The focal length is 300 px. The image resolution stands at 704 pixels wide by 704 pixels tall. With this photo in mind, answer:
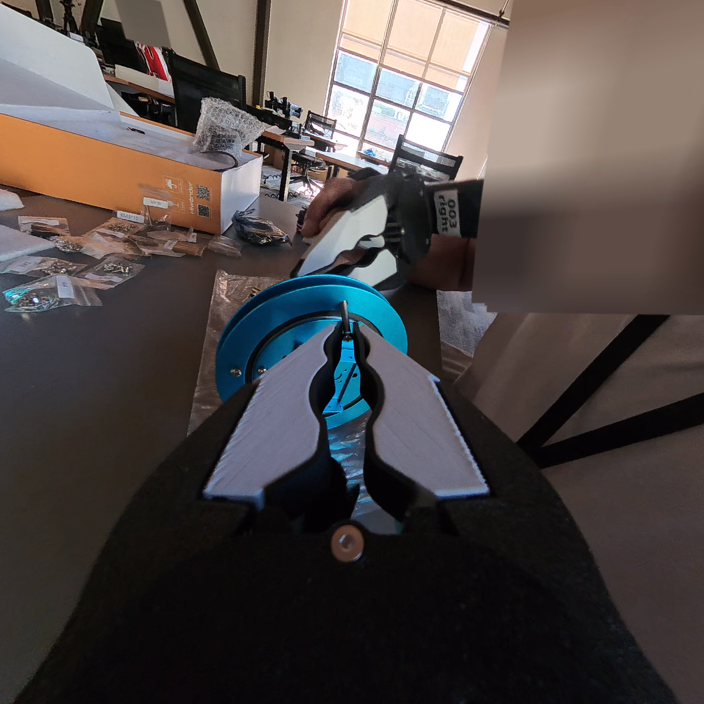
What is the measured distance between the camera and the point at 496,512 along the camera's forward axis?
60 millimetres

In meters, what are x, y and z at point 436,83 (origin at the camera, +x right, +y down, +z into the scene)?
(1.381, -4.403, 4.848)

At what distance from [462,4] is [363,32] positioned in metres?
1.433

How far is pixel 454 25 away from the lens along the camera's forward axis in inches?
174.66

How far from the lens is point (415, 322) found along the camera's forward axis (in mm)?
415

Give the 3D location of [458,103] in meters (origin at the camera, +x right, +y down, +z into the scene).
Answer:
(1.792, -4.160, 4.953)

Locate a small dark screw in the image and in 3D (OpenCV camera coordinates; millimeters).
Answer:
(344, 320), at (-3, -15, 141)

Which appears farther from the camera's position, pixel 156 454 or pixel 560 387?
pixel 560 387

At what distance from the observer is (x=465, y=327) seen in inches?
87.57

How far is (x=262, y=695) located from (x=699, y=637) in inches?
7.95

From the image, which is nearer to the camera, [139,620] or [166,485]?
[139,620]

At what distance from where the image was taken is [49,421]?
17.8cm

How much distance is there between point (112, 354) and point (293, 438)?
231 mm

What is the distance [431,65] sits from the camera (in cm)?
472.0

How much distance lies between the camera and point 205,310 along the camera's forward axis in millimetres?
305

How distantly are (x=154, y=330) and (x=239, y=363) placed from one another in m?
0.152

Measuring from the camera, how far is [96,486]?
0.159 meters

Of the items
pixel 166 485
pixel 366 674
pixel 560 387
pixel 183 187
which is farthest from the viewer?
pixel 183 187

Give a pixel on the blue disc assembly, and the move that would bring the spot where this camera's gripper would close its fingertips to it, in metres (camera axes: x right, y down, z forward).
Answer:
(266,327), offset (-0.044, 0.002, 0.001)
